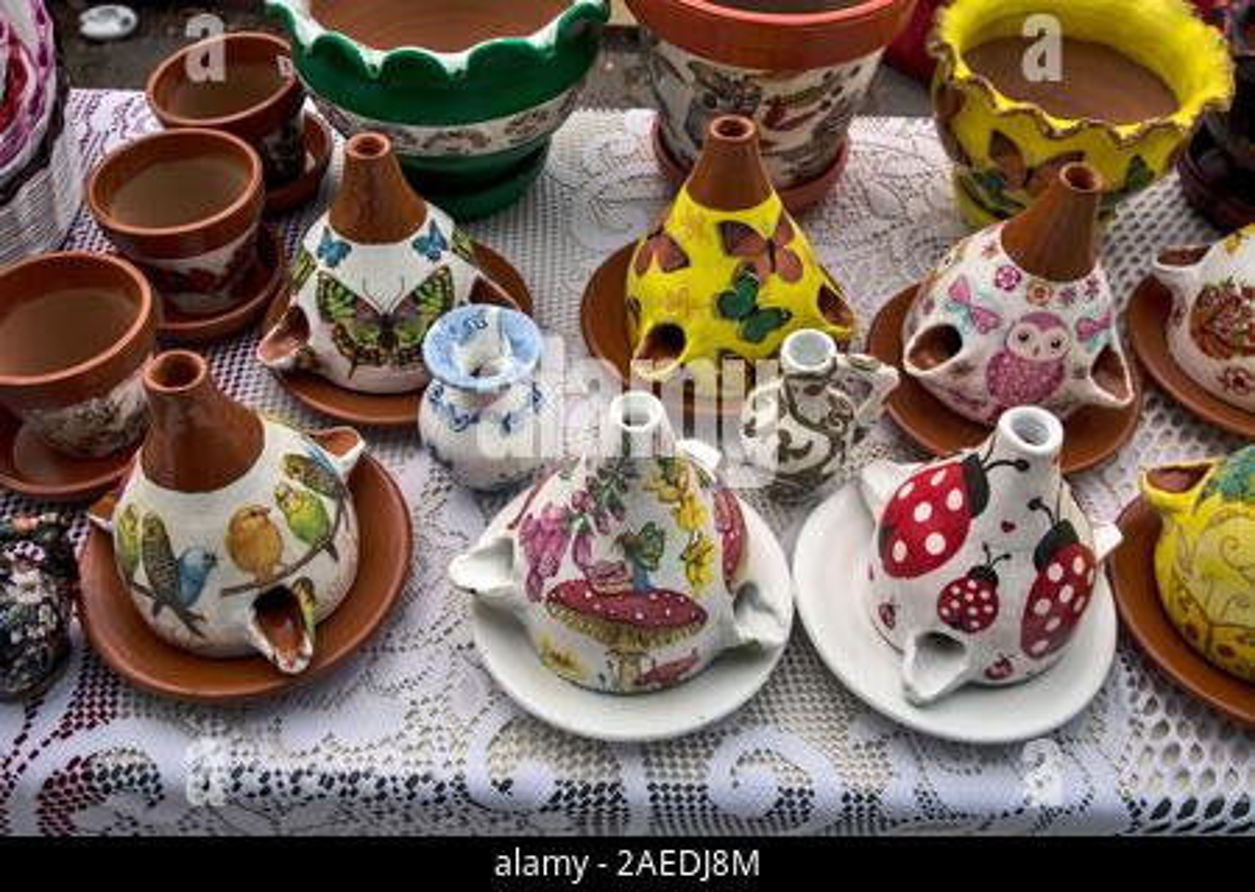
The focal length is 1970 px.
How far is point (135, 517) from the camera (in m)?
0.959
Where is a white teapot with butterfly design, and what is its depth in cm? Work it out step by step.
Location: (375, 280)
Edges: (336, 383), (408, 185)
Size in pixels = √((408 − 336)² + (383 − 185)²) = 211 px
True size ≈ 11.5 cm
Distance = focal length × true size ÷ size in pixels = 1970 × 11.5 ÷ 211 = 107.4 cm
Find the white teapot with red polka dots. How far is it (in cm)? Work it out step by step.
Location: (983, 558)
Edges: (927, 703), (1036, 408)
Size in pixels = √((1036 − 927)² + (703 − 408)²) = 314 px
True size ≈ 15.3 cm
Distance = focal length × true size ÷ size in pixels = 1970 × 15.3 ÷ 314 = 96.0 cm
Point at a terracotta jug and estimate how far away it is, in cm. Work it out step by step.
Location: (232, 522)
Edges: (171, 352), (291, 673)
Size in pixels = √((291 − 171)² + (673 − 352)²) = 343 px
True size ≈ 16.6 cm
Distance = focal length × true size ÷ size in pixels = 1970 × 16.6 ÷ 343 = 95.3 cm
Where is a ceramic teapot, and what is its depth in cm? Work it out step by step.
Location: (626, 561)
Edges: (486, 533), (785, 617)
Size in pixels = √((785 − 486)² + (617 − 533)²) = 311 px
True size ≈ 14.9 cm
Distance = focal length × true size ÷ size in pixels = 1970 × 14.9 ÷ 311 = 94.4 cm
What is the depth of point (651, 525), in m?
0.931
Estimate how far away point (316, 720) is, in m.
0.983
